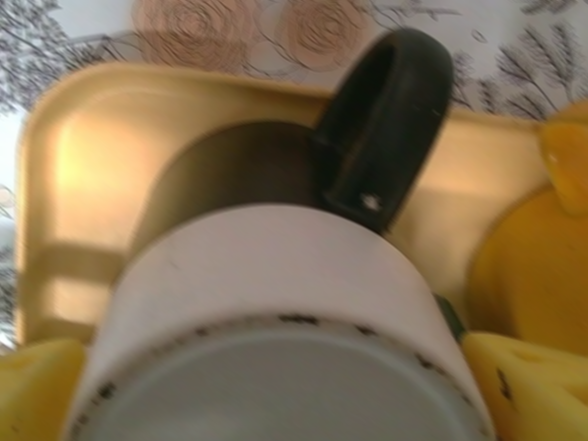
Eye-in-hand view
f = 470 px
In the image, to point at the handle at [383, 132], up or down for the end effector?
Up

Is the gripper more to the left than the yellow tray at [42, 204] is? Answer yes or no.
No

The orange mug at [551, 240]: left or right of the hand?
Right

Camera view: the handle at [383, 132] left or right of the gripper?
Right

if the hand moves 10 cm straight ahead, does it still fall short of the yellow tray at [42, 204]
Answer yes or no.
No

